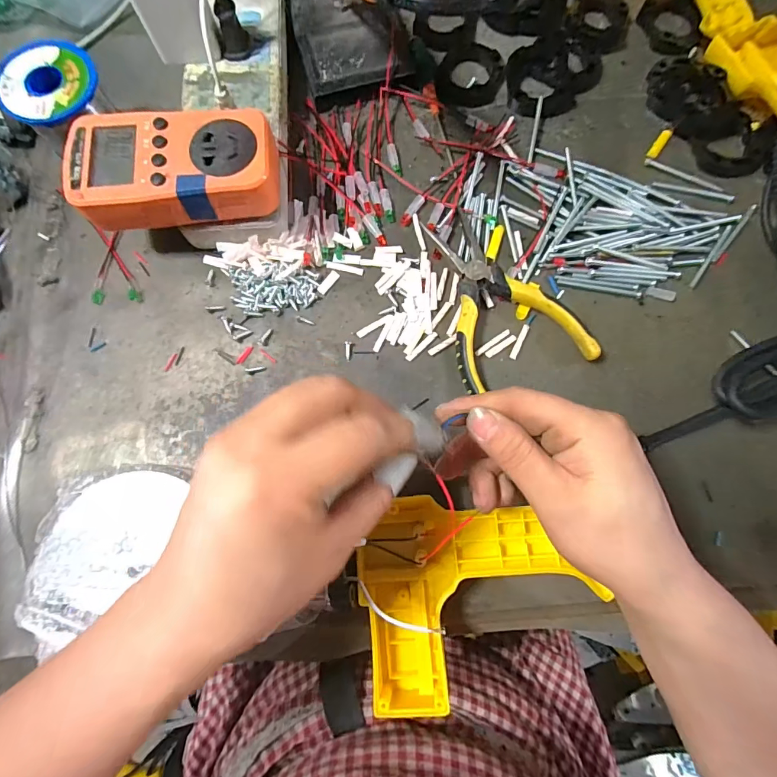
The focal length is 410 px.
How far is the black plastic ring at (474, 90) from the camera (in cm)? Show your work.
Opposite edges: (435, 75), (504, 75)
True span ≈ 5.9 cm
Apparent span = 504 − 435 = 69 px
Depth = focal length × true span ÷ apparent span = 410 × 5.9 ÷ 69 = 35.1 cm
